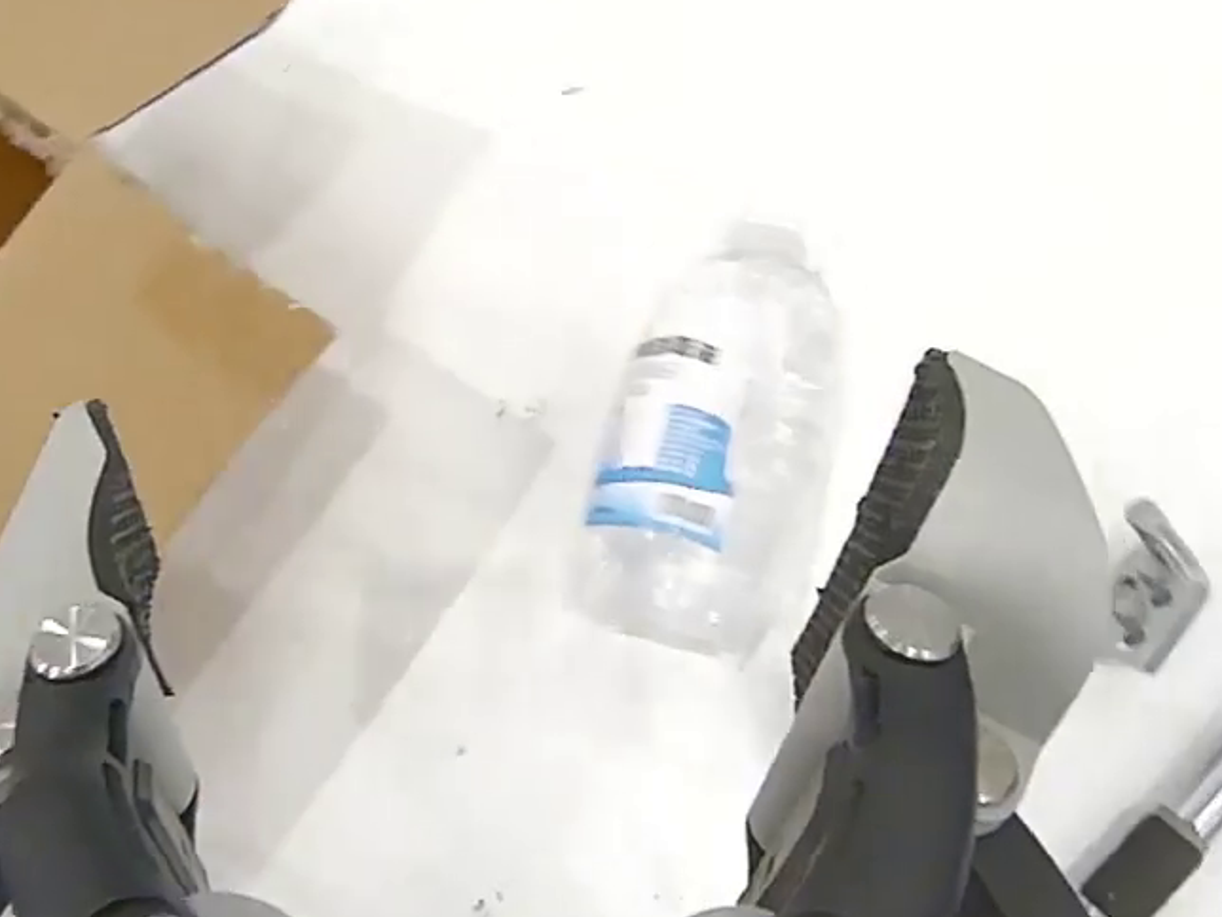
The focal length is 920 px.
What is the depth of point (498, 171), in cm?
45.5
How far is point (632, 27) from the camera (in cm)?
45.7
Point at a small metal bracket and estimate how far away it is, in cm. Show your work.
Pixel: (1148, 581)
Edge pixels: (1158, 667), (1162, 512)
Span in pixels = sqrt((1162 - 1158)^2 + (667 - 512)^2) = 155 px
Actual span: about 5.0 cm
Depth = focal length * actual span / span in pixels = 920 * 5.0 / 155 = 29.7 cm
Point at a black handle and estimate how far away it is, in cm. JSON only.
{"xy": [1147, 870], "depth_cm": 26.1}
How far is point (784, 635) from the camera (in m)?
0.33
